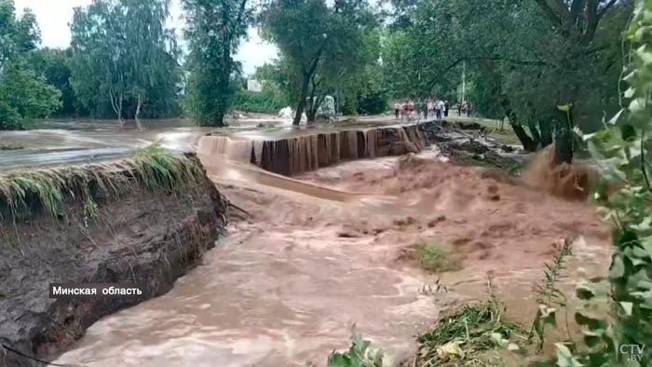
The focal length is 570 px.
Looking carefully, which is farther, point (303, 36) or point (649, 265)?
point (303, 36)

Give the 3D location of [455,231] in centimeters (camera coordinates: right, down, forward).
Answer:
(202, 75, 880)

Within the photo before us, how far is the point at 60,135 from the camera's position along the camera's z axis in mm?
18547

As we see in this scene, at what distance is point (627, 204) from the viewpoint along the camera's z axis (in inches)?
40.6

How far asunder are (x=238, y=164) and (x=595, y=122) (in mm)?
8502

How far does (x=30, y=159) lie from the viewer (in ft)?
23.0

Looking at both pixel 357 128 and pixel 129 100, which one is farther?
pixel 129 100

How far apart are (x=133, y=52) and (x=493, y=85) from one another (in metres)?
22.3

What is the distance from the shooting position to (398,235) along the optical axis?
862 cm

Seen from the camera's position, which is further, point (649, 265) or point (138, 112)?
point (138, 112)

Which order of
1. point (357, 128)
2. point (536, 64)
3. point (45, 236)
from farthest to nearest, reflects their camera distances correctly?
point (357, 128), point (536, 64), point (45, 236)

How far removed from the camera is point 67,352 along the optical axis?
4.55 m

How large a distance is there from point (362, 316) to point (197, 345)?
5.10 ft

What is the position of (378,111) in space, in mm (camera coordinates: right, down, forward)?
(3678, -5046, 39594)

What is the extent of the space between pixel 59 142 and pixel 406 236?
9591mm

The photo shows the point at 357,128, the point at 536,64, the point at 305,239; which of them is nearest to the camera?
the point at 305,239

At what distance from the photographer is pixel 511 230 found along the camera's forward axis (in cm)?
885

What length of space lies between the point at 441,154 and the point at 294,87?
305 inches

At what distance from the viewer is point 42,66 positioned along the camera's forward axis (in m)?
35.4

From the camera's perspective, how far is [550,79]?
464 inches

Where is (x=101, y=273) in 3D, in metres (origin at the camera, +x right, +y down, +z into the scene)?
(-2.11, 0.84, 5.32)

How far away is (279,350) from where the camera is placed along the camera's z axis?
183 inches

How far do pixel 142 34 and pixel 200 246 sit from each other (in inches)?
1105
